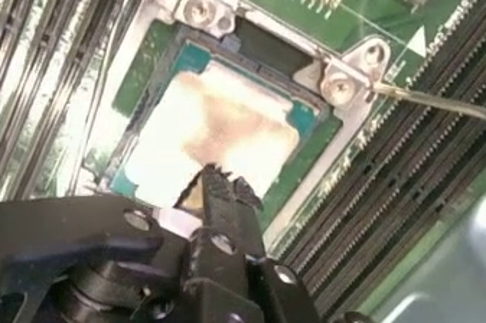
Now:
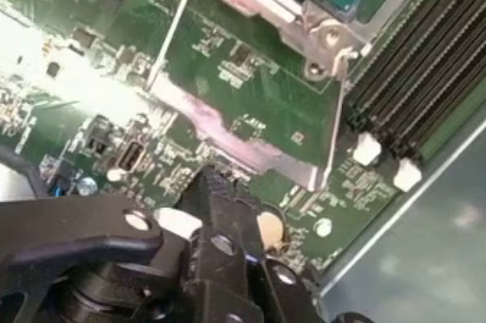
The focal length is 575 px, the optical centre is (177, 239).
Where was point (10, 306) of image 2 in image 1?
on the gripper
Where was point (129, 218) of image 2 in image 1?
on the gripper
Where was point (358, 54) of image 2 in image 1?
hidden
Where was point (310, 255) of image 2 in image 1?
out of view
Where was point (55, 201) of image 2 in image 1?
on the gripper
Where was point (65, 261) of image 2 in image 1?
on the gripper
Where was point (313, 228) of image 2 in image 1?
out of view
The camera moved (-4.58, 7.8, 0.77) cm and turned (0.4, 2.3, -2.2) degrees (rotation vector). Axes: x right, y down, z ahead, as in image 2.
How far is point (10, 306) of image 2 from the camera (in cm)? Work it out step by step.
Match in image 1: it moves with the camera, so can't triangulate
Estimated depth ≈ 9.5 cm
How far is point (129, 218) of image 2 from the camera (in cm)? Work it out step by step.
Match in image 1: it moves with the camera, so can't triangulate
Estimated depth ≈ 11.8 cm
